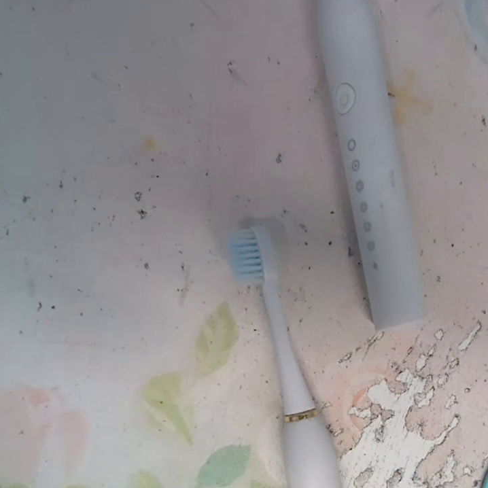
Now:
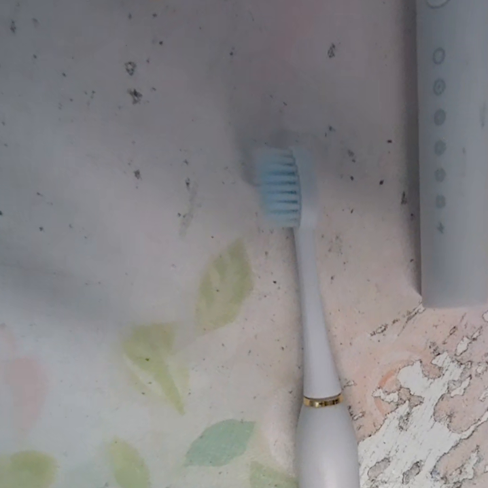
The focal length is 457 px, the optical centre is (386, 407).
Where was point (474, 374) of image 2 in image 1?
[436, 385]
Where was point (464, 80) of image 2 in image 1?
[373, 157]
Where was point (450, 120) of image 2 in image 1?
[368, 186]
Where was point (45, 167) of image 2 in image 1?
[83, 271]
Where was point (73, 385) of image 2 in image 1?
[107, 429]
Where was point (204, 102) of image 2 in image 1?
[190, 209]
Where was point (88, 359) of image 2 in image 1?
[116, 407]
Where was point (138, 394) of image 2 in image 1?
[156, 431]
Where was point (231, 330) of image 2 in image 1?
[224, 372]
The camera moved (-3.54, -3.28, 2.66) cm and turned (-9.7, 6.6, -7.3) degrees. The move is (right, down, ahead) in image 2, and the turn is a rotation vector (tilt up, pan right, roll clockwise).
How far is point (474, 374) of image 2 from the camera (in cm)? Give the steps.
Same point in image 1: (436, 385)
Lens distortion: small
Without the rotation = (436, 385) rotated by (9.7, -6.6, 7.3) degrees = (391, 310)
Parallax in x = 391 − 474 = -83 px
Pixels from centre = 391 − 386 = 5 px
Depth = (focal length × move right − pixels from centre × move ahead) ÷ parallax = (457 × (-3.54) − 5 × 2.66) ÷ (-83) = (-1617.78 − 13.3) ÷ (-83) = -1631.08 ÷ (-83) = 19.7 cm
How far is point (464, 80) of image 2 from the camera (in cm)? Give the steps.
Same point in image 1: (373, 157)
Lens distortion: small, but non-square pixels can throw off triangulation
Depth ≈ 14.0 cm
